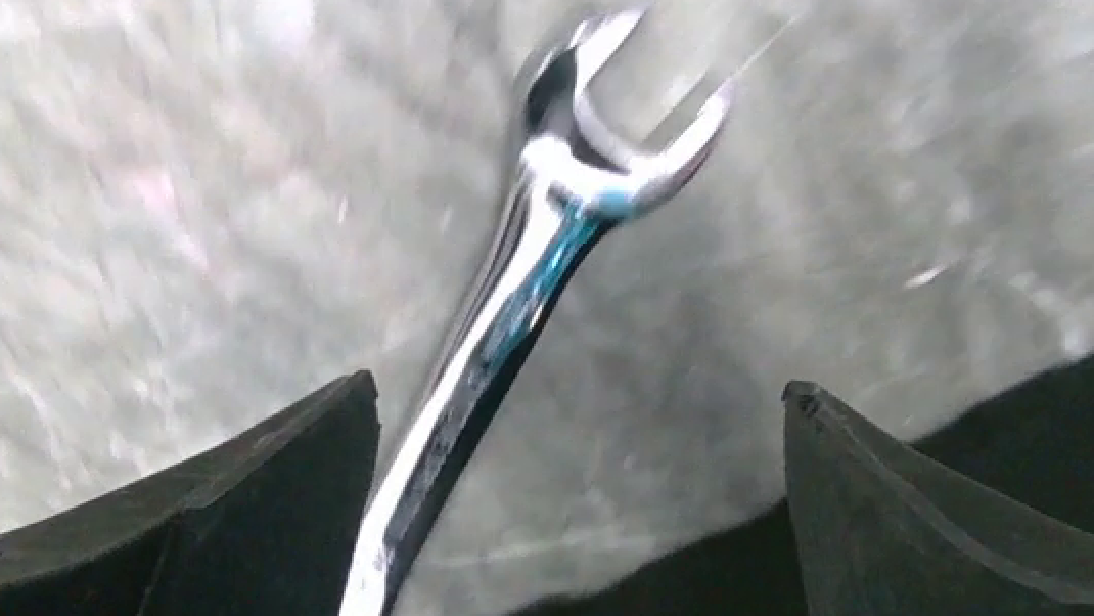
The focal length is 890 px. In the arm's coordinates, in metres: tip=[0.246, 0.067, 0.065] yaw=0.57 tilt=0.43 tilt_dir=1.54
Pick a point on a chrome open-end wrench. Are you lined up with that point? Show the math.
Chrome open-end wrench: pixel (587, 181)
Spot straight below the gripper: (519, 250)
Gap right in the image ≈ 0.016 m
Gap up in the image ≈ 0.015 m
Image right, in the arm's axes = (cos(yaw), sin(yaw)) = (cos(0.57), sin(0.57)) = (0.842, 0.540)
Image up, in the arm's axes = (-sin(yaw), cos(yaw)) = (-0.540, 0.842)
Move = gap right × image right + gap up × image up = 0.016 × (0.842, 0.540) + 0.015 × (-0.540, 0.842) = (0.005, 0.021) m
Goal = tip + move = (0.246, 0.067) + (0.005, 0.021) = (0.251, 0.088) m
Distance to move = √(0.005² + 0.021²) = 0.022 m
Lined up (within 0.02 m)? 0.022 ≥ 0.02, so no
